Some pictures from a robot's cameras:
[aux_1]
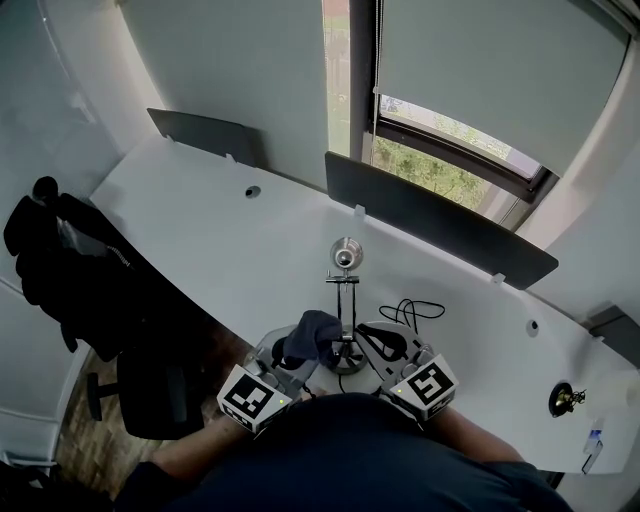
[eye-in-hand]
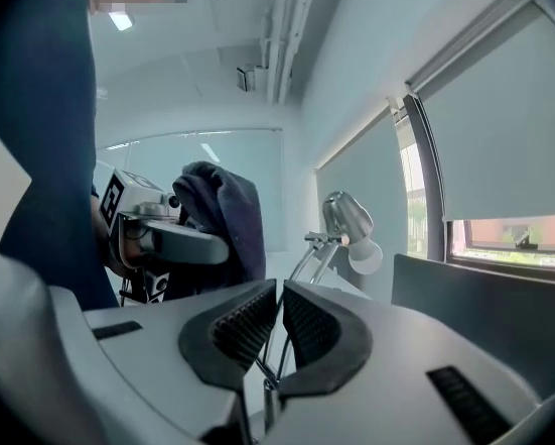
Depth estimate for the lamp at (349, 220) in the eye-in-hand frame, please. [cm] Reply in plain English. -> Estimated at 16.3 cm.
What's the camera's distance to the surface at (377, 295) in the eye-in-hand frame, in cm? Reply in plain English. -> The surface at (377, 295) in the eye-in-hand frame sits about 75.0 cm away.
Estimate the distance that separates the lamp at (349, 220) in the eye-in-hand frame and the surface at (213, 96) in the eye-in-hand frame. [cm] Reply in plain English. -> Around 253.1 cm, point to point.
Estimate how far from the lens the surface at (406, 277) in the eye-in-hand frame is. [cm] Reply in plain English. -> 41.4 cm, roughly.
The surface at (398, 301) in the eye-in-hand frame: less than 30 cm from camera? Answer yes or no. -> no
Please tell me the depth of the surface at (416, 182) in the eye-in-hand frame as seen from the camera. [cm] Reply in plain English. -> That's 55.4 cm.
